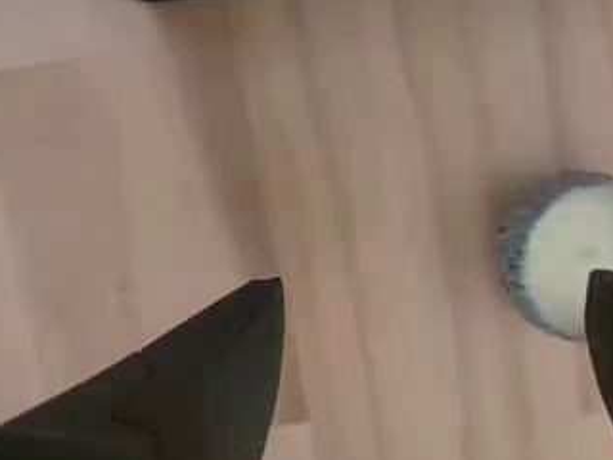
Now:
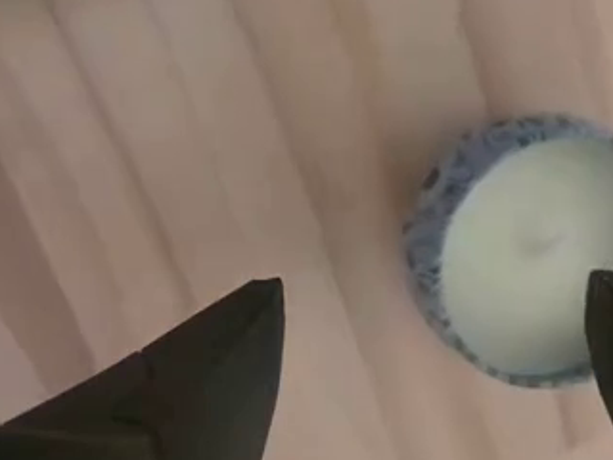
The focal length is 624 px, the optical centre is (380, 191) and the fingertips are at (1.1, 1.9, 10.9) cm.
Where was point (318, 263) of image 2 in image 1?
[439, 263]
